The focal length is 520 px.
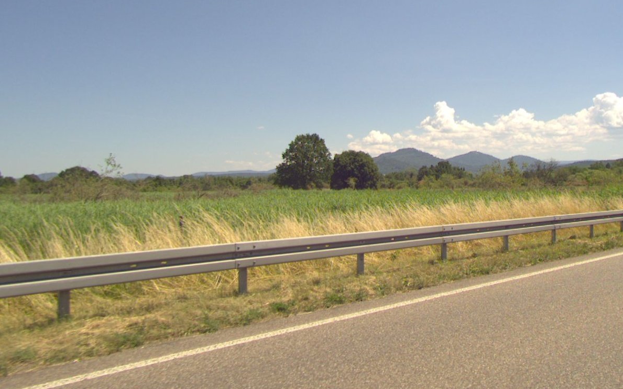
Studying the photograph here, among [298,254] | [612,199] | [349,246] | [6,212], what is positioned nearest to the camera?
[298,254]

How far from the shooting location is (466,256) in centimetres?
927

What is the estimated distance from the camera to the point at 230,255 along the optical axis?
20.8 ft

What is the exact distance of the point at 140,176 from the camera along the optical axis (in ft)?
213

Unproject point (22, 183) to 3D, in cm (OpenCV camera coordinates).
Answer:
(-2158, -84, 4097)

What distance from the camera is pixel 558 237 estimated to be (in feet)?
37.8

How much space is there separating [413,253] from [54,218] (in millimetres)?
17388

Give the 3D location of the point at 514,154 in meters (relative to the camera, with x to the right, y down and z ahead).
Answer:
(27.71, -5.27, 68.70)

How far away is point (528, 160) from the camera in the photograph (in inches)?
2681

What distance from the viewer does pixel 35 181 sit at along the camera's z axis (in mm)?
40429

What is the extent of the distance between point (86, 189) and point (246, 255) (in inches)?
1479

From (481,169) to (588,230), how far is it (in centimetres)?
5193

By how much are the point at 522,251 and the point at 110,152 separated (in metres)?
35.3

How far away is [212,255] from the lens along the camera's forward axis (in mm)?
6276

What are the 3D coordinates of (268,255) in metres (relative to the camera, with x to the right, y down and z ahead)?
(-0.53, 0.73, 6.63)

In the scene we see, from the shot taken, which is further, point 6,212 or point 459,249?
point 6,212

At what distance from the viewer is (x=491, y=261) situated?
8.96 metres

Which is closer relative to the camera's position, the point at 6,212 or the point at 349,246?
the point at 349,246

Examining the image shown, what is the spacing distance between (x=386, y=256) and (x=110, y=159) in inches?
1319

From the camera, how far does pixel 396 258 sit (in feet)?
28.7

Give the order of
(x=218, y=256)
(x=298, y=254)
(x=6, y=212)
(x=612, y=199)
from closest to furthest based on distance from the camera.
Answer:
(x=218, y=256) < (x=298, y=254) < (x=612, y=199) < (x=6, y=212)

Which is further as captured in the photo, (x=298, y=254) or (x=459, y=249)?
(x=459, y=249)

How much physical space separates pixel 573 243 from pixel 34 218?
19640 millimetres
